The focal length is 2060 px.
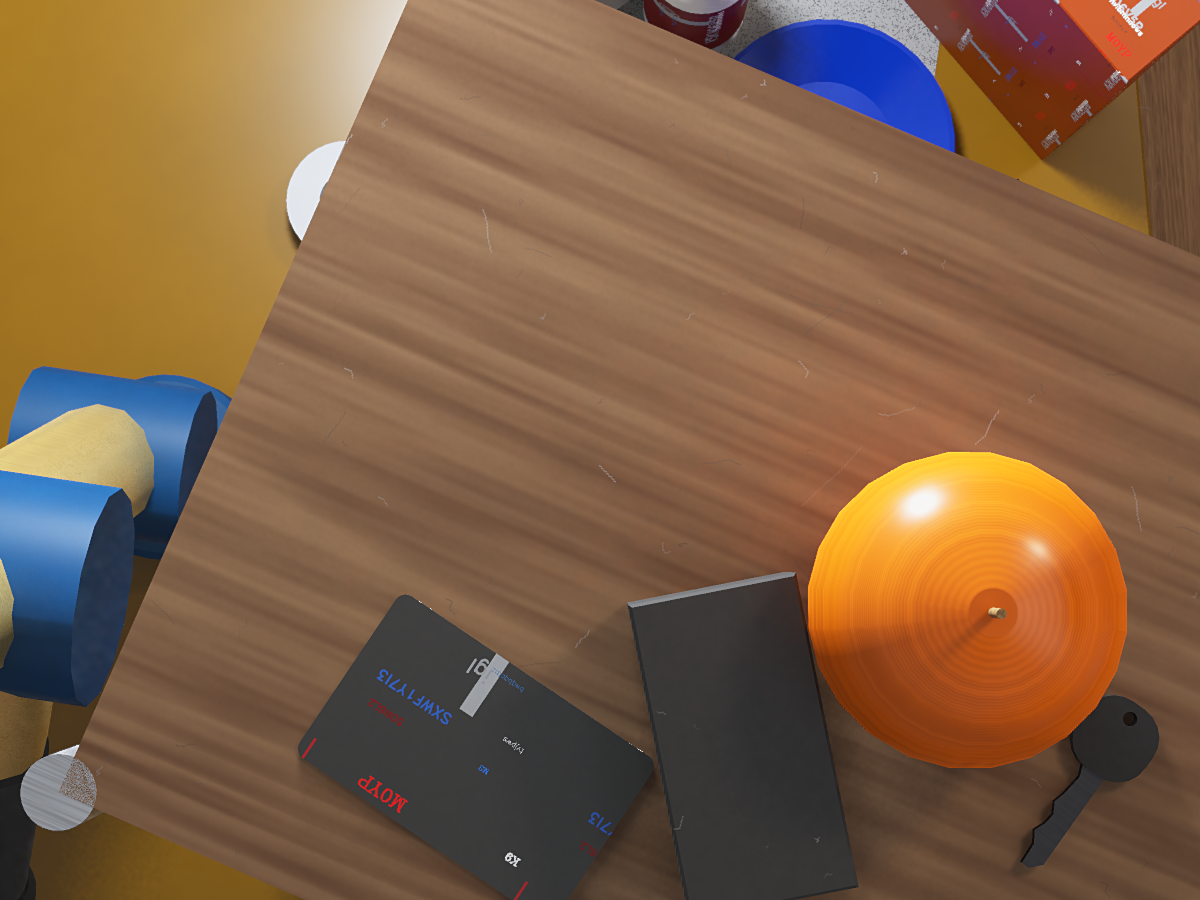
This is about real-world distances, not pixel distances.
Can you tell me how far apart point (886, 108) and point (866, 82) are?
1.9cm

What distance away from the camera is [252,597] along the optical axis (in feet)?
1.887

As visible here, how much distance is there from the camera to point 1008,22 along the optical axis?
43.25 inches

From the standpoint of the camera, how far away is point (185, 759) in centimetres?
57.3

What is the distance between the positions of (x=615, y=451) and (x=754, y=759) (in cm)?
9.6

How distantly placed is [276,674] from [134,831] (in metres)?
0.668

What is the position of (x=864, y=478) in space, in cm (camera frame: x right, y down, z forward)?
(7.4, 0.8, 57.7)

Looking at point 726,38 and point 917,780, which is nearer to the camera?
point 917,780

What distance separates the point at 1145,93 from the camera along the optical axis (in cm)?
209.1

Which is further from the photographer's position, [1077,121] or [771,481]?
[1077,121]

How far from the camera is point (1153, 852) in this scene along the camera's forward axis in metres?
0.571

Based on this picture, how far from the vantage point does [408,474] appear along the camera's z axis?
0.577 m

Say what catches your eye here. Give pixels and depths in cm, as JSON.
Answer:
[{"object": "box", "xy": [742, 741], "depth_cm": 53.8}, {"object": "card", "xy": [475, 755], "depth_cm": 57.2}]

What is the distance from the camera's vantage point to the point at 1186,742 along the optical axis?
22.55 inches

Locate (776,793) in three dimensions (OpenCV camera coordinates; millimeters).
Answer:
(46, 90, 538)

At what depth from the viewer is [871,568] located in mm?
511

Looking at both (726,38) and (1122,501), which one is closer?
(1122,501)

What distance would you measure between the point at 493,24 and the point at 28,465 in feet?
1.265
